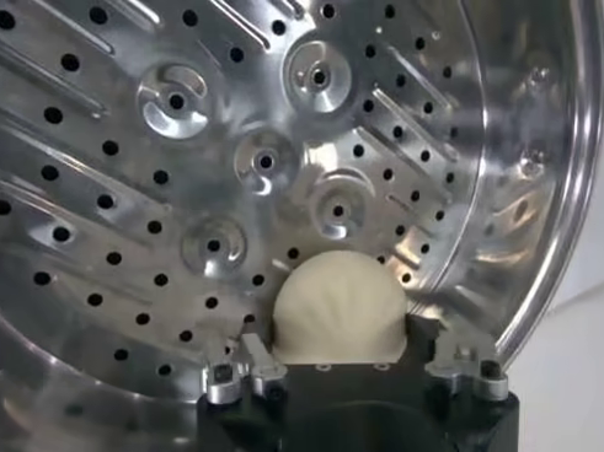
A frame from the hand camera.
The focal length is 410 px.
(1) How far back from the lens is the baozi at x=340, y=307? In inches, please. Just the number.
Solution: 8.9
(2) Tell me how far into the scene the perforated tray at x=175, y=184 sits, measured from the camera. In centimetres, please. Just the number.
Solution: 19.4
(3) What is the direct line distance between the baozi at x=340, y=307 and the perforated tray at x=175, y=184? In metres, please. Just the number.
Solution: 0.108
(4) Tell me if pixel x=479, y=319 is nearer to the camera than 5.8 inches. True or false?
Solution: False.
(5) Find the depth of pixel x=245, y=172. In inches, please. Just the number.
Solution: 8.0
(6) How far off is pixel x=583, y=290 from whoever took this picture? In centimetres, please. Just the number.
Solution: 55.1
